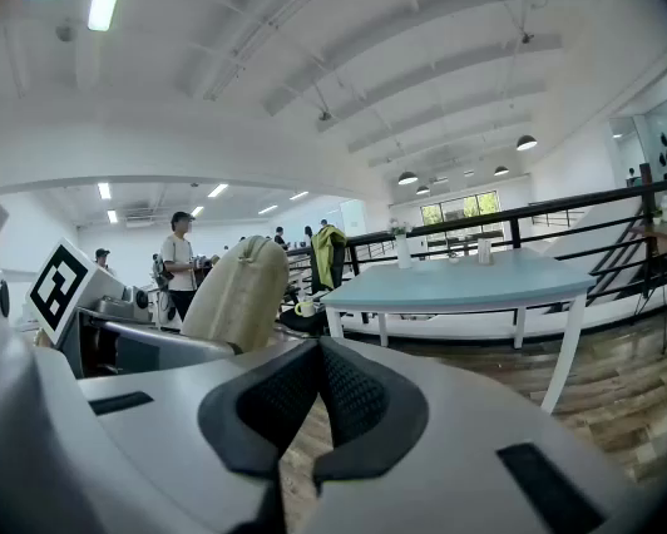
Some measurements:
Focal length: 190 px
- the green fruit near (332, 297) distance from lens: Not in this picture
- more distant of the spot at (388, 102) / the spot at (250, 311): The spot at (388, 102)
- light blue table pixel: (463, 283)
